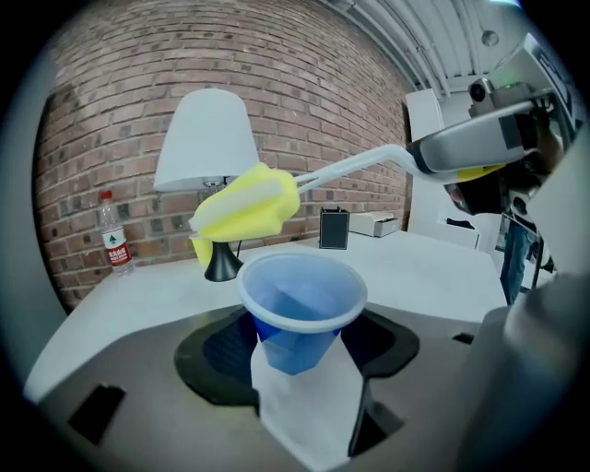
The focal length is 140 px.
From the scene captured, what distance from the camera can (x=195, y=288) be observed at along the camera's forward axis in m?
0.23

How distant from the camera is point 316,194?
551 millimetres

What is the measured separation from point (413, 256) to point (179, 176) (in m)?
0.56

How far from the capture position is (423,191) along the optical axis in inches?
34.81

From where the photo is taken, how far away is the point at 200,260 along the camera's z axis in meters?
0.33

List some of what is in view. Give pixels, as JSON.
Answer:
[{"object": "cup", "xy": [303, 300]}]

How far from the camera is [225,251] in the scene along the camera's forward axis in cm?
28.4

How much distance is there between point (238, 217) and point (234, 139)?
17.7 centimetres

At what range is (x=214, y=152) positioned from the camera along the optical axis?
0.529ft

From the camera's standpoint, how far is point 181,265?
318mm

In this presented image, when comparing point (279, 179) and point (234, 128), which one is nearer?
point (279, 179)

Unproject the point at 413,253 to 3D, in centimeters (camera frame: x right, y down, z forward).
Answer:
(37.1, 6.4, 36.4)

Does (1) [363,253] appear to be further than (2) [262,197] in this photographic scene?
Yes

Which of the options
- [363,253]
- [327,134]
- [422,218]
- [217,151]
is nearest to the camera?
[217,151]

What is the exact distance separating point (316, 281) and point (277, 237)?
420mm

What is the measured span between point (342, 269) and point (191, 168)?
0.21 meters

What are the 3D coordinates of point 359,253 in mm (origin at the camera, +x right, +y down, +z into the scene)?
(188, 58, 396)

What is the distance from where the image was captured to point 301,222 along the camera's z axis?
543mm
